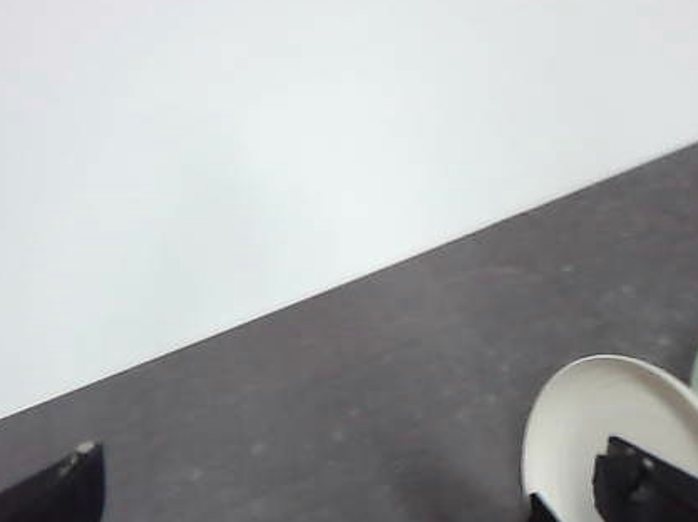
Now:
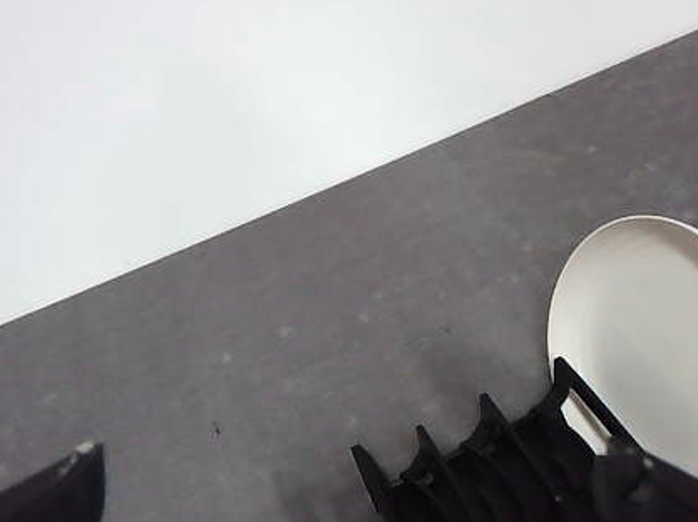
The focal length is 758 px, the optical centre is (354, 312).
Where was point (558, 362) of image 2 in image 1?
[533, 497]
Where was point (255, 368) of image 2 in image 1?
[225, 488]
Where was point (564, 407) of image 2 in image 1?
out of view
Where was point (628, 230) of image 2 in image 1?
[599, 367]
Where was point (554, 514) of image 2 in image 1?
out of view
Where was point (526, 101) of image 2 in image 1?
[504, 217]
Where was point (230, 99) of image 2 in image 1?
[212, 213]
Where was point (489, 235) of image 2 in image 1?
[466, 353]
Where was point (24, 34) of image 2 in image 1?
[10, 150]
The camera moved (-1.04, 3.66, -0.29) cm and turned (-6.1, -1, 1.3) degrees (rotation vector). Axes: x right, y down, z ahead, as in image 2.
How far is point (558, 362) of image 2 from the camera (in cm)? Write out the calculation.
Same point in image 1: (533, 497)
Lens distortion: small
Corrected for the turn = (533, 497) rotated by (6.1, 1, -1.3) degrees = (547, 410)
Disparity in y = 410 − 362 = 48 px
Pixels from centre = 410 − 312 = 98 px
Depth = (focal length × move down − pixels from centre × move ahead) / disparity = (758 × 3.66 − 98 × (-0.29)) / 48 = (2774.28 − (-28.42)) / 48 = 2802.7 / 48 = 58.4 cm
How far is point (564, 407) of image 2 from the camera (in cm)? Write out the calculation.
Same point in image 1: out of view, so can't triangulate
Depth by eye ≈ 60.5 cm
